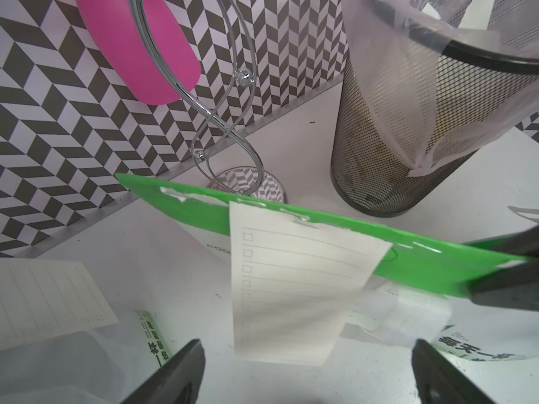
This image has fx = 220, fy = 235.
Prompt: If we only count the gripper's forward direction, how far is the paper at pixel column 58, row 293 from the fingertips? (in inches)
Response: 2.3in in the pointing direction.

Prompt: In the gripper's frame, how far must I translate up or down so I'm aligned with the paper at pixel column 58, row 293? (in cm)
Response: It's 2.9cm down in the gripper's frame.

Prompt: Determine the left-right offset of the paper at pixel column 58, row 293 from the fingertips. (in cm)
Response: Roughly 17.1cm to the left.

